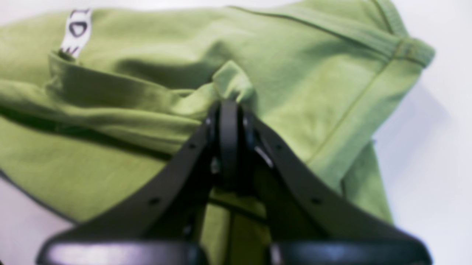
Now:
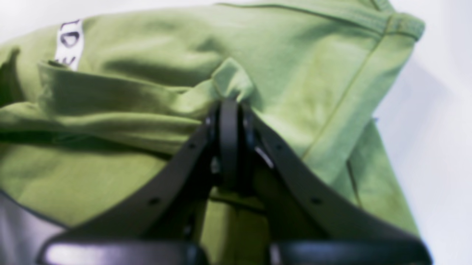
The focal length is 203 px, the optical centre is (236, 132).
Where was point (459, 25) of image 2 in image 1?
out of view
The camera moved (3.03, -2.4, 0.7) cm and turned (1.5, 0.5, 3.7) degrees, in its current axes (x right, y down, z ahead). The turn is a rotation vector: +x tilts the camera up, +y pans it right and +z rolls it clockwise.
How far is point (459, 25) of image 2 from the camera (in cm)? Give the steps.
Same point in image 1: out of view, so can't triangulate
Estimated depth ~ 11.4 cm
